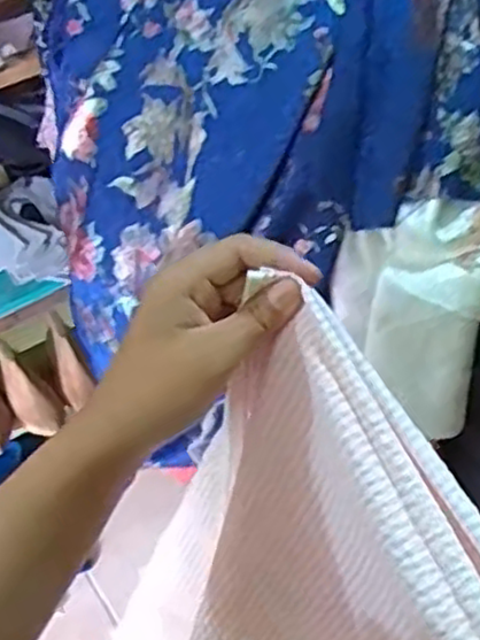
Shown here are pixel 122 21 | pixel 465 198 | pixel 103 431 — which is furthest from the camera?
pixel 122 21

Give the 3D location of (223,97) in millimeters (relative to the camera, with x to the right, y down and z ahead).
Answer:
(-14, -203, 712)

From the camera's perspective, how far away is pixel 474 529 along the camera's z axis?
0.999 feet

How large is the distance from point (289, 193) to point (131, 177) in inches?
6.62

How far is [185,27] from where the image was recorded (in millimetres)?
740

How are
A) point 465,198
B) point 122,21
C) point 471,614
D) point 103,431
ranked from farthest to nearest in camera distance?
point 122,21
point 465,198
point 103,431
point 471,614

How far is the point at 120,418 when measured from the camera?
1.174ft

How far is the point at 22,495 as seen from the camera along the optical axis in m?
0.37

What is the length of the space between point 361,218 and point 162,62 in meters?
0.25

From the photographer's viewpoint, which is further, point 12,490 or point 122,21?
point 122,21

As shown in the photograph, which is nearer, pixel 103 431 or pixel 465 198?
pixel 103 431

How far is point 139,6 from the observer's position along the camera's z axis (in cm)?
78.0

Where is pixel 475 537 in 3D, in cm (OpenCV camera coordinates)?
(9.1, 8.3, 30.4)

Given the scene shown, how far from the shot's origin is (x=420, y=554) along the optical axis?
0.31 metres

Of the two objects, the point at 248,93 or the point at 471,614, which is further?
the point at 248,93

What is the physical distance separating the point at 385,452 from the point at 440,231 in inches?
14.60

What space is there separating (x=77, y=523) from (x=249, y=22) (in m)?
0.50

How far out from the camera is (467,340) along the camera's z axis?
0.71m

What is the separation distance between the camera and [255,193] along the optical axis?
702mm

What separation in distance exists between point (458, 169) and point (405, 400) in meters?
0.24

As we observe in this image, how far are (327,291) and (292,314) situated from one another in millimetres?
392

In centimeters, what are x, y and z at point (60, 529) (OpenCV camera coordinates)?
(-8.1, 9.4, 37.4)

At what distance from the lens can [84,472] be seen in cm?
36.5
